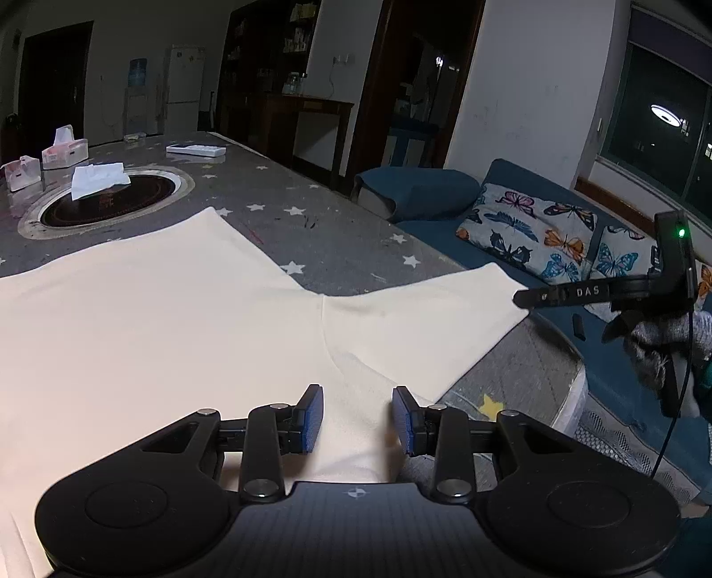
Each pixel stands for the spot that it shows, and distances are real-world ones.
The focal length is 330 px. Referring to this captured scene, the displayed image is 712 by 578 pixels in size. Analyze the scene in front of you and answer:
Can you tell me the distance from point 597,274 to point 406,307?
1400 millimetres

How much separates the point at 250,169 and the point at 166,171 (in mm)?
163

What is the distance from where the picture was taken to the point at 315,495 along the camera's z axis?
0.057 metres

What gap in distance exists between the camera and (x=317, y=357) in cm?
20.1

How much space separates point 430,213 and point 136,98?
4.386m

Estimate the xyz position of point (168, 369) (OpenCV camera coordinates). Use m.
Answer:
(-0.112, 0.034, 0.171)

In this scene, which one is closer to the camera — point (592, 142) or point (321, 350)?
point (321, 350)

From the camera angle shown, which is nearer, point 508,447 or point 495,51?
point 508,447

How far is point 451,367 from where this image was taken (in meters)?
0.225

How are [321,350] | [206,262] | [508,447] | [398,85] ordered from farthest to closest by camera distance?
[398,85]
[206,262]
[321,350]
[508,447]

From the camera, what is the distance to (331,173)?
2.637 m

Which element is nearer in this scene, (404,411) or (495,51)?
(404,411)

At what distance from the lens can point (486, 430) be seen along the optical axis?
0.300ft

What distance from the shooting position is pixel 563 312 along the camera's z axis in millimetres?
1046

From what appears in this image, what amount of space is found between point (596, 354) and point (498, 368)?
94.8 cm

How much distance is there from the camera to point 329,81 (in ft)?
7.531

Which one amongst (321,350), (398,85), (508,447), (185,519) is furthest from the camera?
(398,85)

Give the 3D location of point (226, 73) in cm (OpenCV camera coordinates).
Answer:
(-184.5, -335.2, 346.6)

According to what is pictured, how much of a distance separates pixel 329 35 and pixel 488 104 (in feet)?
5.498

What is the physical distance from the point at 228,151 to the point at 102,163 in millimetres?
316

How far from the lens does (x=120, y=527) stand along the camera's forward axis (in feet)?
0.124

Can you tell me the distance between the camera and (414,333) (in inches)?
9.53

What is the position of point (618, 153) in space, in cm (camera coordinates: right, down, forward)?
(171.7, -105.5, 148.3)
